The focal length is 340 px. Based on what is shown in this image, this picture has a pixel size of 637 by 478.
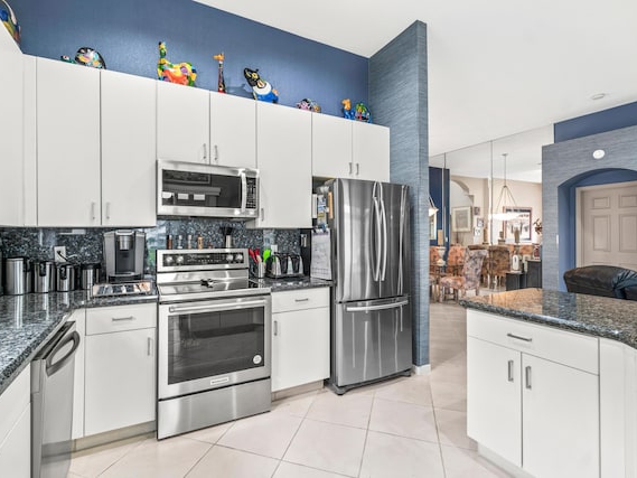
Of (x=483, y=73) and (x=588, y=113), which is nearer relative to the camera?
(x=483, y=73)

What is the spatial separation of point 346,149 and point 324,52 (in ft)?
3.74

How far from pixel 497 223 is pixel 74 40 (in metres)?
10.4

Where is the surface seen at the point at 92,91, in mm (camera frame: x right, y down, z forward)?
(-1435, -936, 2094)

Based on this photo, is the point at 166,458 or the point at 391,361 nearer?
the point at 166,458

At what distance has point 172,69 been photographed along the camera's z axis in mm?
2473

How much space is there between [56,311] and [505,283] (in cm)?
850

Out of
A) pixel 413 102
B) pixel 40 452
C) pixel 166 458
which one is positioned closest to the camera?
pixel 40 452

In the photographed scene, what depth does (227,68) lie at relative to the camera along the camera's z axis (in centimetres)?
291

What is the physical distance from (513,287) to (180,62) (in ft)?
23.5

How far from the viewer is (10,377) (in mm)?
897

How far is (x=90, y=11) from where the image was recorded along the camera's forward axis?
240 centimetres

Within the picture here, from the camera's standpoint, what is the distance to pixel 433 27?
3.13m

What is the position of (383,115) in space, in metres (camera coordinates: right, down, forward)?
(0.66, -1.26, 3.48)

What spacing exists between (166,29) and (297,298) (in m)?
2.36

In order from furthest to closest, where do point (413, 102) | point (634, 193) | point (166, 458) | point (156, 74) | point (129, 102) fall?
point (634, 193) → point (413, 102) → point (156, 74) → point (129, 102) → point (166, 458)

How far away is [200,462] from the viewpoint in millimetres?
1818

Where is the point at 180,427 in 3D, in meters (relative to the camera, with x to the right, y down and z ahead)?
(-0.85, 1.15, 2.05)

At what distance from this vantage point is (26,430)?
3.50 feet

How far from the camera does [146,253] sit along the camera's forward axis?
2.52 m

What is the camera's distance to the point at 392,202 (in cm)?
288

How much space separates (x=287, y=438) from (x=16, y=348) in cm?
154

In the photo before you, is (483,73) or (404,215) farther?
(483,73)
